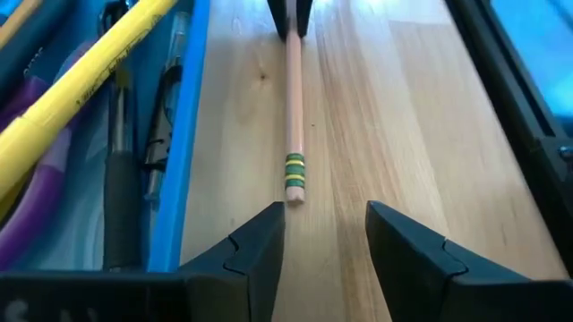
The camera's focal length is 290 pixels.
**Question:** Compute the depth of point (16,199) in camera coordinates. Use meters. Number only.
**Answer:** 0.098

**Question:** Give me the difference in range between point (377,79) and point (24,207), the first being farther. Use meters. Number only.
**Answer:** 0.063

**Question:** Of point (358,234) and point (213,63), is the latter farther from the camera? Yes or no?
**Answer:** Yes

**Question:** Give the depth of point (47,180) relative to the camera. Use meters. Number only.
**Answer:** 0.097

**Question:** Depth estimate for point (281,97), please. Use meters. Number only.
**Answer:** 0.143

